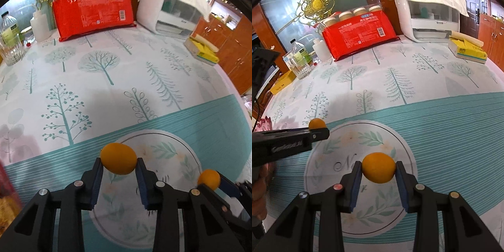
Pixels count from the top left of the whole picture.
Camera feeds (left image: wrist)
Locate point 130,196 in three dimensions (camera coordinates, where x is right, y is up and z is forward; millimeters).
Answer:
(7, -100, 147)

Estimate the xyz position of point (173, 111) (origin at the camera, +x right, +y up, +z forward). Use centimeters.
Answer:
(9.3, 2.9, 21.8)

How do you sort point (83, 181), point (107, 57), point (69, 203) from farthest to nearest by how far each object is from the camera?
point (107, 57), point (83, 181), point (69, 203)

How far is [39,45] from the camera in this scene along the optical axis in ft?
0.817

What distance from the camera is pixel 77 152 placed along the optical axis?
15.8cm

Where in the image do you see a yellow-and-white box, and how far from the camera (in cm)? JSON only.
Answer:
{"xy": [202, 50], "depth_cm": 31.0}

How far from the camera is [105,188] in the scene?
0.146 meters

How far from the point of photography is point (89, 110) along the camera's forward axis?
0.187 meters

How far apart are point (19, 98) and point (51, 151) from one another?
150 mm

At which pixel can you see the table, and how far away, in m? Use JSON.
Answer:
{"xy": [98, 108], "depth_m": 0.191}

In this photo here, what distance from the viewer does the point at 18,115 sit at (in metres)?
0.157

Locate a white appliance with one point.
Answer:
[174, 17]

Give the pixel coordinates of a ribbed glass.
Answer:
(11, 51)

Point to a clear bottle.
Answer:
(8,27)

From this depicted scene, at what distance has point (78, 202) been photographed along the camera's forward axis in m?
0.061

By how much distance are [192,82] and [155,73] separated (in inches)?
4.49

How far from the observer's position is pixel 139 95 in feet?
0.710

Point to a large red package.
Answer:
[94, 17]

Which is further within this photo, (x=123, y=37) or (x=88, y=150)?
(x=123, y=37)

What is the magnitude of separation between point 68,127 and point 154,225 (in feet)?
0.679

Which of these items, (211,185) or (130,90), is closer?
(211,185)

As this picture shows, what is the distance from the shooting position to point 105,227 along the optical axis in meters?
0.122

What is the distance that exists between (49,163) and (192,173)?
23.8 centimetres
